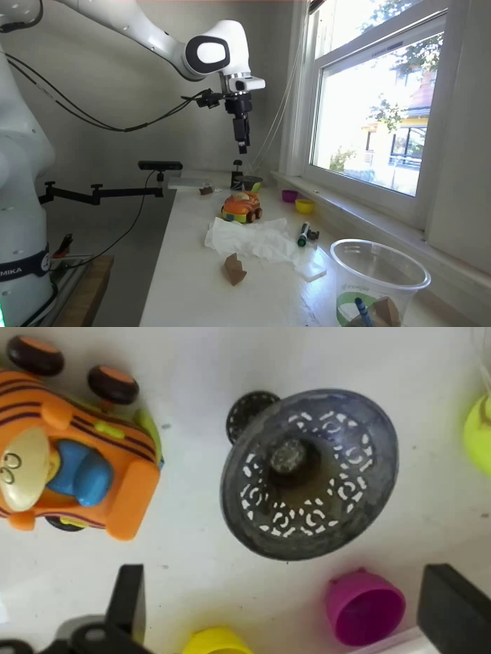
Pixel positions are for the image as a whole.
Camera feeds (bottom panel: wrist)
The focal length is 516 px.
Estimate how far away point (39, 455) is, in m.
0.252
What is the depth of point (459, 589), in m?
0.138
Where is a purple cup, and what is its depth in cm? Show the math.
Position in the image: (365, 608)
Opposite edges: (327, 621), (399, 589)
Apparent span = √((399 - 327)² + (621 - 589)²) = 79 px
True span ≈ 5.9 cm
Distance = focal length × true span / apparent span = 516 × 5.9 / 79 = 38.5 cm
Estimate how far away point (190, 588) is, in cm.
39.2
